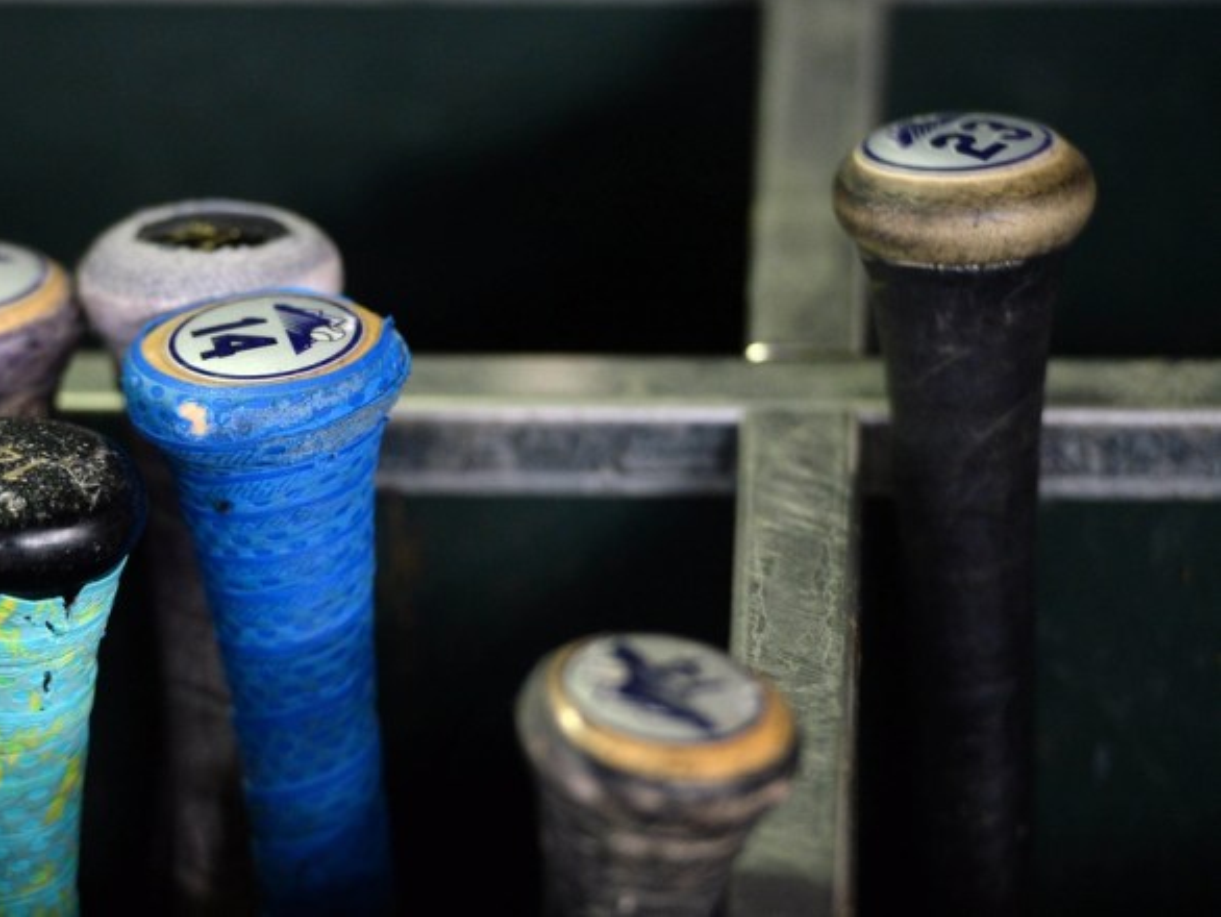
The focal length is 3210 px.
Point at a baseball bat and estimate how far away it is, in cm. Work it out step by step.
Pixel: (965, 457)
Opposite edges: (959, 113), (972, 907)
Span in the image = √((972 − 959)² + (907 − 113)²) = 794 px
Real span ≈ 16.3 cm
Depth = focal length × real span ÷ span in the image = 3210 × 16.3 ÷ 794 = 65.9 cm
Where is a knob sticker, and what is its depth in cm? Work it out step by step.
Pixel: (661, 688)
Opposite edges: (561, 674), (763, 707)
Span in the image = √((763 − 561)² + (707 − 674)²) = 205 px
Real span ≈ 3.5 cm
Depth = focal length × real span ÷ span in the image = 3210 × 3.5 ÷ 205 = 54.8 cm
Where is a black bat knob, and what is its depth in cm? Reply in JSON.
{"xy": [11, 509], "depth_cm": 58.9}
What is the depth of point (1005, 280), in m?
0.627
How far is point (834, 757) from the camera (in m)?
0.636
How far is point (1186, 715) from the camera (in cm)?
75.7
